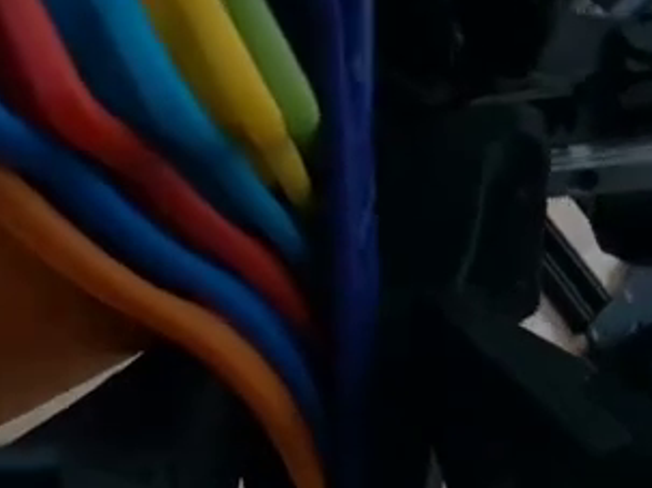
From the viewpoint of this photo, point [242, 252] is 84 mm away.
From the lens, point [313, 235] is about 92 mm away.
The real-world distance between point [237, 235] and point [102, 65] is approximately 26 mm.
